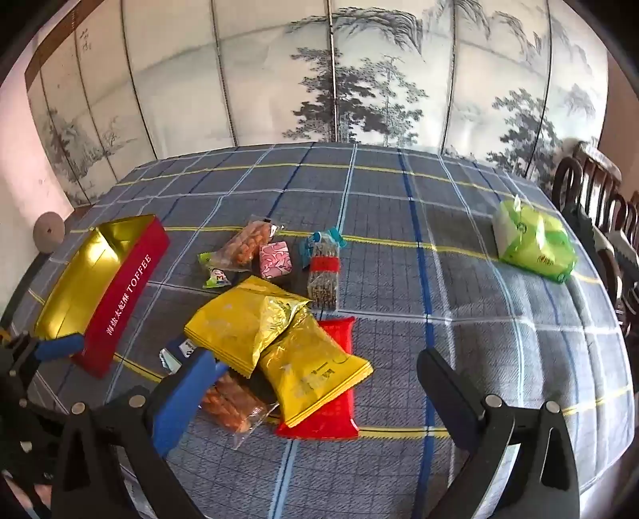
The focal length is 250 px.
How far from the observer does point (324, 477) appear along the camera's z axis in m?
0.137

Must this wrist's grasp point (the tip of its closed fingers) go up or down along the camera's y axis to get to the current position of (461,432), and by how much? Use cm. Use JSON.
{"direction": "down", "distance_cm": 1.7}

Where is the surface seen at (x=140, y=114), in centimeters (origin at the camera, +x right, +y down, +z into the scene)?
(-91.3, -85.1, 83.0)

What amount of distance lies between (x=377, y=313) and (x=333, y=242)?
8.5cm

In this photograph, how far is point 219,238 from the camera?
1.050 feet

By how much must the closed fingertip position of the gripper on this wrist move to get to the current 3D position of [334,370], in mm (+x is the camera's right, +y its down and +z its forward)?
(13, 31, 37)

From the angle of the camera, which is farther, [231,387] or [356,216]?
[356,216]

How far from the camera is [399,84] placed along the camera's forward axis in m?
0.705

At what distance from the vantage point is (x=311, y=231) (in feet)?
1.038

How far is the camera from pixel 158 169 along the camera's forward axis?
569mm

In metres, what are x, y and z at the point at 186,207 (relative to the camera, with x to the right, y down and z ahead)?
(-0.232, -0.125, 0.391)

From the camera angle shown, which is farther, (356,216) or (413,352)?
(356,216)

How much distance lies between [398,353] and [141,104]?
147.9 cm

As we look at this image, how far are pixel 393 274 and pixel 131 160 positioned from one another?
1.606m

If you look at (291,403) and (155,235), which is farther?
(155,235)

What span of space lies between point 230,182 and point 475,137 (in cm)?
106.1

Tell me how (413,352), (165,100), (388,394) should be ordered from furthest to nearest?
(165,100) > (413,352) > (388,394)

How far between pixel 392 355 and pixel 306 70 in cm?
101.3

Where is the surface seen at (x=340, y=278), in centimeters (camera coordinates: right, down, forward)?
(2.8, 0.2, 26.2)

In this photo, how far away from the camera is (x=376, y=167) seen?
44.1 centimetres

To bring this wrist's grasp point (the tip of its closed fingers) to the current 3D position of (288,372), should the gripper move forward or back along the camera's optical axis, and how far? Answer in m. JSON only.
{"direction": "forward", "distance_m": 0.037}

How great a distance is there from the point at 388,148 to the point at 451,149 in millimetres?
647

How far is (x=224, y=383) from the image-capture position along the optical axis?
0.175 meters

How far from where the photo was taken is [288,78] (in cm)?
74.3

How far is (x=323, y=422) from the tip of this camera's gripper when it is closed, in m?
0.078

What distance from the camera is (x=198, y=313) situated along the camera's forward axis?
0.609 ft

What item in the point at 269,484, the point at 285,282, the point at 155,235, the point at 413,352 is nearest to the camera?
the point at 269,484
